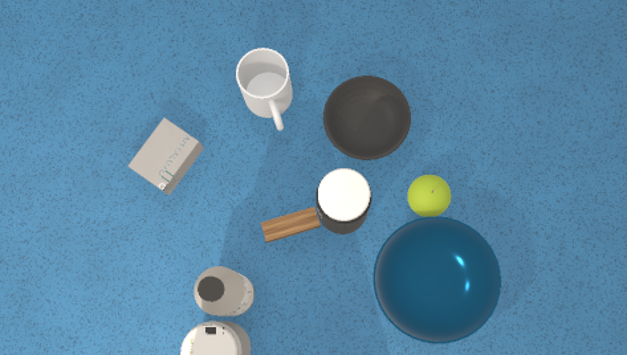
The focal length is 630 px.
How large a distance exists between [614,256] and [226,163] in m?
0.587

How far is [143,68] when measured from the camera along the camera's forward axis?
100.0 cm

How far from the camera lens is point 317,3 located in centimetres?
101.5

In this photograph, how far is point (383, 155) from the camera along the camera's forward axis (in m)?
0.919

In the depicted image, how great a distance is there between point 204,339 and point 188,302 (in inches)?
5.47

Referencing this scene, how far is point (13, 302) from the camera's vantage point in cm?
92.5

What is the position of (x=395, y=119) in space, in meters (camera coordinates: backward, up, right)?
(-0.958, 0.086, 0.123)

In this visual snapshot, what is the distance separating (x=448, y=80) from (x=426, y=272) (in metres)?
0.297

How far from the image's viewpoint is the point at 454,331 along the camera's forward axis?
33.96 inches

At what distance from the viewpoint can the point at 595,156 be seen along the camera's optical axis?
948 mm

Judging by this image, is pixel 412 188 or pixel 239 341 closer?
pixel 239 341

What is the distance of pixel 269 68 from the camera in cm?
97.2

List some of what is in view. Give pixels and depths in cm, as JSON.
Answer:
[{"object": "bowl", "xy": [366, 118], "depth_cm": 96.7}, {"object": "jar", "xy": [343, 200], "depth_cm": 81.6}, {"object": "mug", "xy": [264, 81], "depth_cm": 98.5}]

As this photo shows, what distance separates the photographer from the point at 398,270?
2.990 feet

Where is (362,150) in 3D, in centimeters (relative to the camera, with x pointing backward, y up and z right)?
(-95.2, 4.0, 7.3)

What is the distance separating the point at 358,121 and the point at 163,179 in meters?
0.302
